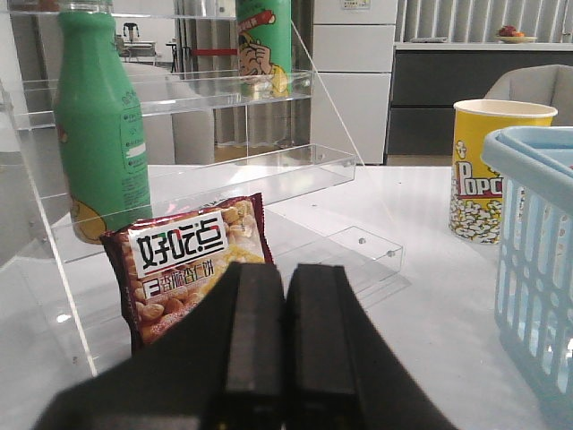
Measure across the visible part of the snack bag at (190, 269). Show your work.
Actual size ≈ 13.4 cm
Opposite edges: (120, 290), (268, 248)
Size in the image = sqrt((268 - 120)^2 + (290 - 248)^2) = 154 px
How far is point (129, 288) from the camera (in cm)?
33.4
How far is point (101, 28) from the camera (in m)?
0.329
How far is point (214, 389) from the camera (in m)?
0.067
